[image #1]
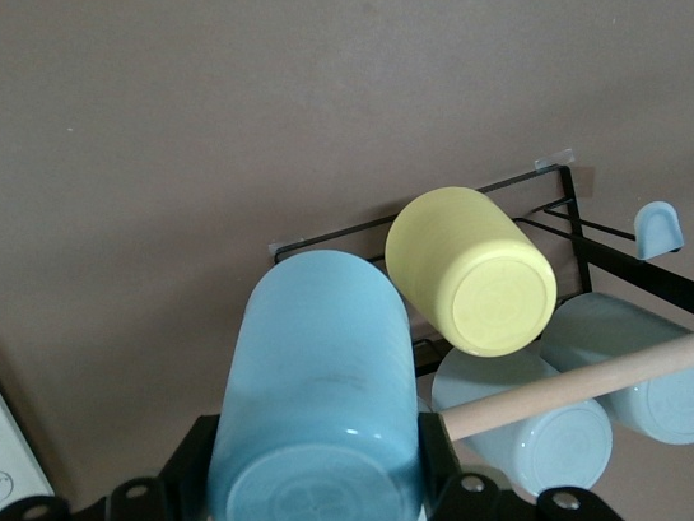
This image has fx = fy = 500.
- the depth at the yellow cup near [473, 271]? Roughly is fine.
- approx. 22cm
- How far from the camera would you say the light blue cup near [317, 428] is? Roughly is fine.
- approx. 13cm
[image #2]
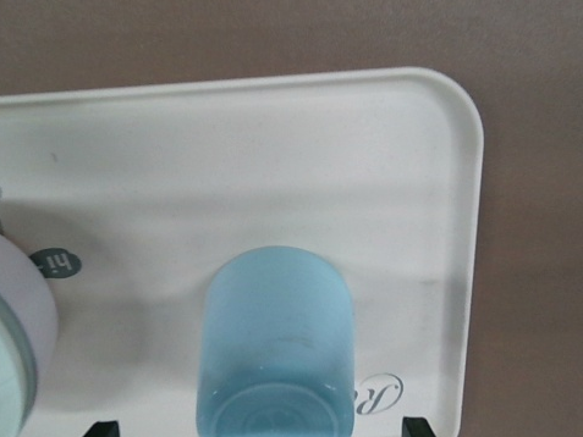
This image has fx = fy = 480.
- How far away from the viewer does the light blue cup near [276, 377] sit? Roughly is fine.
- approx. 16cm
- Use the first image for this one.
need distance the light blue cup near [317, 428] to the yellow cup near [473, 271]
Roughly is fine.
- approx. 12cm
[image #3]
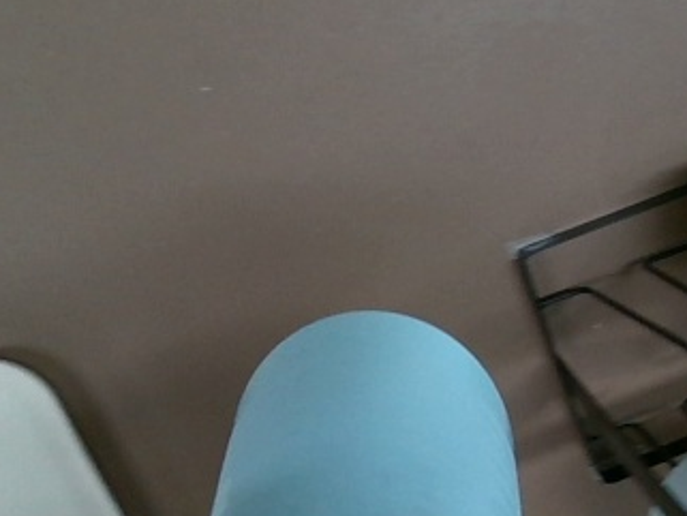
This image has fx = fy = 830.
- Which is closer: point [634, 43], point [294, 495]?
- point [294, 495]
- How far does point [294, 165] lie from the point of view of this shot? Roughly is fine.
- approx. 39cm
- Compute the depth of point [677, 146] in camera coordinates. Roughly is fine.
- approx. 39cm
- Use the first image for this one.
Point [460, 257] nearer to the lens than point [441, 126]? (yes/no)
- yes
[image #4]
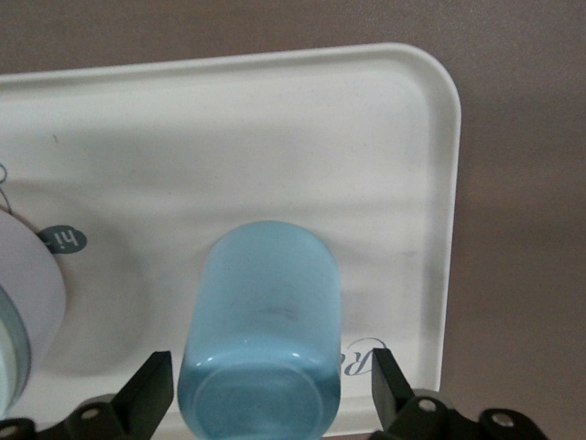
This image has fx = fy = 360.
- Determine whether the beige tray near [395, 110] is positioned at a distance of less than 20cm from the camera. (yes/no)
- yes
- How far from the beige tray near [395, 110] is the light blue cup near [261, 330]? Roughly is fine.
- approx. 12cm
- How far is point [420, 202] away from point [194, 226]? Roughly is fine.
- approx. 12cm
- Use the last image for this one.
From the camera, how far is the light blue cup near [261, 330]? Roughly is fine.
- approx. 12cm
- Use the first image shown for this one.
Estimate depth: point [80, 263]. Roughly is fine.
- approx. 36cm
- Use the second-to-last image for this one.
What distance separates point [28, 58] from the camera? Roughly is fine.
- approx. 38cm
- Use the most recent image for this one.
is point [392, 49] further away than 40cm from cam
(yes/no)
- no
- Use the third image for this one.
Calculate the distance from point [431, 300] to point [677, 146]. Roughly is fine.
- approx. 14cm
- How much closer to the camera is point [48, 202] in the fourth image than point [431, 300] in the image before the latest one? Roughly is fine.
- 23cm
